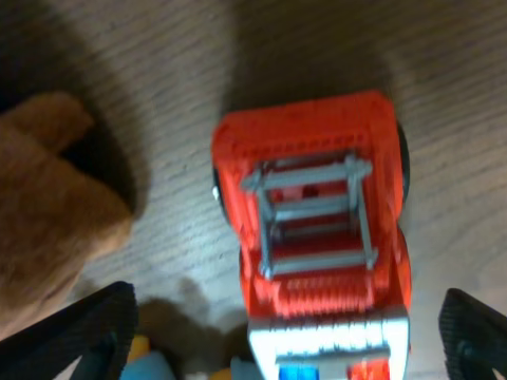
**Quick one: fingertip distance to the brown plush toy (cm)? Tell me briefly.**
My estimate: 7.9 centimeters.

